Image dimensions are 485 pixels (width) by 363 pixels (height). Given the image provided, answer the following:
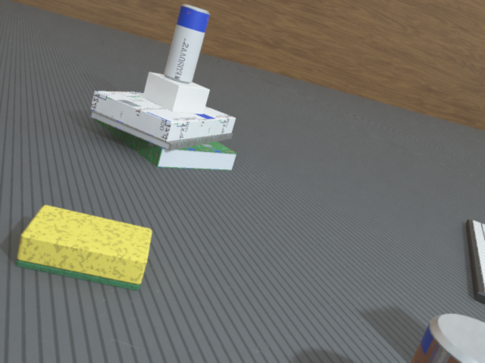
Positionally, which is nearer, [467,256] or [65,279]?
[65,279]

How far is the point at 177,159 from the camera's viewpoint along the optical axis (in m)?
0.848

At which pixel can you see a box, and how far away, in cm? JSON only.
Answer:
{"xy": [160, 116], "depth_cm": 82.0}

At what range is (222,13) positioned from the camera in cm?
350.0

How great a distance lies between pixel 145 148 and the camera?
852 millimetres

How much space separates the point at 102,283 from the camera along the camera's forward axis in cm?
45.7

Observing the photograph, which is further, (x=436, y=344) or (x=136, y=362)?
(x=136, y=362)

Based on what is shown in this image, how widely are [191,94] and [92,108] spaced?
17.5cm

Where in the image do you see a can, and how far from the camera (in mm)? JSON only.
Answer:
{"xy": [186, 44], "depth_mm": 883}

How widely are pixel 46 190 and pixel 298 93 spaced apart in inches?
92.42

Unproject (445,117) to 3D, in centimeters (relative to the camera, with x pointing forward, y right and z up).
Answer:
(468.9, 192.0, 60.4)

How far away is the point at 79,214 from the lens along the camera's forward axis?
19.81 inches

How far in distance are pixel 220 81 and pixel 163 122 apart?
1.484 metres

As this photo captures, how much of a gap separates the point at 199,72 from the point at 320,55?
1.840 m

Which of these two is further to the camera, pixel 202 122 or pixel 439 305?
pixel 202 122

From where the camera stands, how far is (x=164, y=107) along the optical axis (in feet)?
2.950

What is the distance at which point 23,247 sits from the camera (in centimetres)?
43.8

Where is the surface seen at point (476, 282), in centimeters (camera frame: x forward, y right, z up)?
(72.1, 33.9, -14.7)

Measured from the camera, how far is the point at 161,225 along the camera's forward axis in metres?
0.616
